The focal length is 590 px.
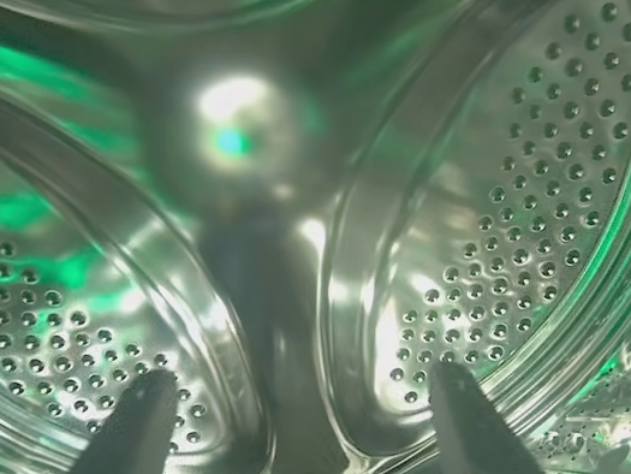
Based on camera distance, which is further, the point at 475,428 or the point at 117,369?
the point at 117,369

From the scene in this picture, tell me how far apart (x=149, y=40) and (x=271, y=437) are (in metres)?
0.245

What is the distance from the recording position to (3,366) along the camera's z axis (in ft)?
1.158

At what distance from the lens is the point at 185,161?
1.026 ft

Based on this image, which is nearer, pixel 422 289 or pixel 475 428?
pixel 475 428

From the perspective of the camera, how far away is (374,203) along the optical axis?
1.095ft

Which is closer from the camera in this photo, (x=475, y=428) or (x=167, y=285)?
(x=475, y=428)

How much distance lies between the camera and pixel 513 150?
349mm

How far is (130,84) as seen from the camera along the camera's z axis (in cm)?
30.5

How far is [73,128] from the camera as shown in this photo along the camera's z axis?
1.015 ft

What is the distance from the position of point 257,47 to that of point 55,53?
0.327ft

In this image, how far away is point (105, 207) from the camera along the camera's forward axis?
323 millimetres

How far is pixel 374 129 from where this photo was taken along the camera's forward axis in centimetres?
32.0

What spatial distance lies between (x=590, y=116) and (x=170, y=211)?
0.244 m

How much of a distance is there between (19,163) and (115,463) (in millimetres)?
279

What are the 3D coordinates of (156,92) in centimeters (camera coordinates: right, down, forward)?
(-7.9, -7.1, 30.4)

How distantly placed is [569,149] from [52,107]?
0.285 meters

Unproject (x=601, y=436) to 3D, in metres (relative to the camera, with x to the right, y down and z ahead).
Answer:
(0.164, 0.114, 0.324)

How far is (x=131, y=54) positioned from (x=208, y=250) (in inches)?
4.14

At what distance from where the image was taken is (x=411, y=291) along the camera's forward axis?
364 millimetres

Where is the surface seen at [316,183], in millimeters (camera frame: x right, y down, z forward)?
(1, -27, 322)
